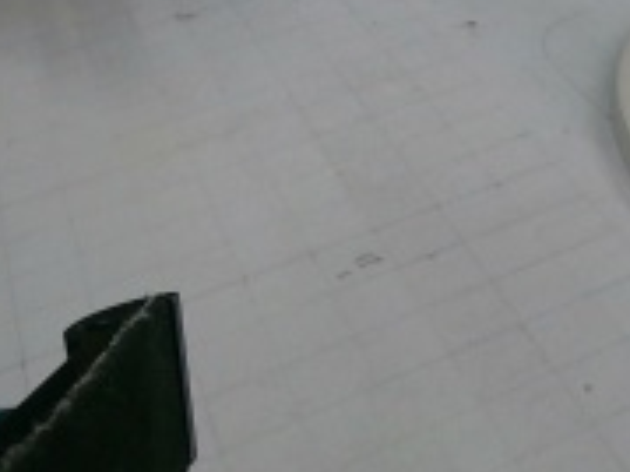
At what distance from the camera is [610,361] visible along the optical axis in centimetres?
20.7

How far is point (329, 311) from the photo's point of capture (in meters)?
0.238

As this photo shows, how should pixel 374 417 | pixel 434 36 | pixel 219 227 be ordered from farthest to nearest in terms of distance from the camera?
pixel 434 36
pixel 219 227
pixel 374 417

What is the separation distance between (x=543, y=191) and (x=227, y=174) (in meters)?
0.116

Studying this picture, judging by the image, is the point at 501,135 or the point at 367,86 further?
the point at 367,86

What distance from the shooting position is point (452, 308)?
9.07 inches

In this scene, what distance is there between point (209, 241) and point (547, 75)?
151mm

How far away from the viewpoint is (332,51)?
0.345 meters

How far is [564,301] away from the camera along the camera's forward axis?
0.225 metres

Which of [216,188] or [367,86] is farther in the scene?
[367,86]

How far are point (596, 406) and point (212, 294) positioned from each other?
124mm

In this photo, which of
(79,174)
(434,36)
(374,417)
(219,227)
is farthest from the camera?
(434,36)

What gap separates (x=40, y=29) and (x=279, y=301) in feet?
0.745

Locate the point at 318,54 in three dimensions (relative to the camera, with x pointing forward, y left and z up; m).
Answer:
(0.345, -0.003, 0.079)

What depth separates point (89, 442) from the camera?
0.077 metres

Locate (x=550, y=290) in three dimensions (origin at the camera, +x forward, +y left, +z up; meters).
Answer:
(0.229, -0.073, -0.017)

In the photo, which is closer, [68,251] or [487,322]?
[487,322]

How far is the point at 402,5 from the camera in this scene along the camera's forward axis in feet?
1.195

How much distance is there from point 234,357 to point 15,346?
0.071 metres

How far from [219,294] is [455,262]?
7.6 cm

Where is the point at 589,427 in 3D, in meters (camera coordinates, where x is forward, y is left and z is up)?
(0.193, -0.073, -0.051)

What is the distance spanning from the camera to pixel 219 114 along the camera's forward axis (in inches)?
12.75

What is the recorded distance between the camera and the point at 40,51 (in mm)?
383
